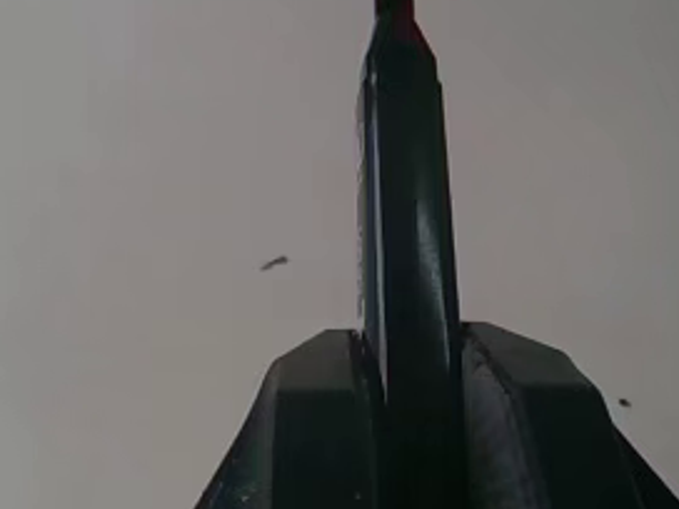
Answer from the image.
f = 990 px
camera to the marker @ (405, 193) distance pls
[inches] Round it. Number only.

4

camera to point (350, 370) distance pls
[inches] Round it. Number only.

3

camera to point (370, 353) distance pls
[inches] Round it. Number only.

4

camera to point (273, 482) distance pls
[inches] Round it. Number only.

3

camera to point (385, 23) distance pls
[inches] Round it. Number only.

4

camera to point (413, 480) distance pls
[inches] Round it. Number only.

3

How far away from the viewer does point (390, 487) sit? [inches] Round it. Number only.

3

